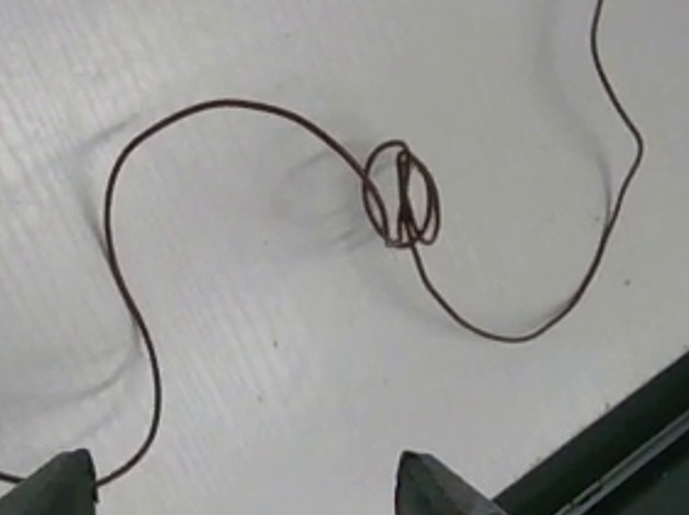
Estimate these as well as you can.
When you look at this photo, can you tell me which of the two, the spot at x=297, y=239 or the spot at x=604, y=290, is positioned farther away from the camera that took it?
the spot at x=604, y=290
I'm trying to figure out if the spot at x=251, y=11 or the spot at x=655, y=170 is closer to the camera. Which?
the spot at x=251, y=11
Give the depth of the spot at x=163, y=82 relative to the camera. Measure in millimeters.
271 millimetres
Guess how far the spot at x=496, y=194 is from the lens. Measure in millimeters.
335 millimetres
Estimate the distance between the camera and the spot at x=140, y=320. Measure in millimeters.
273 millimetres
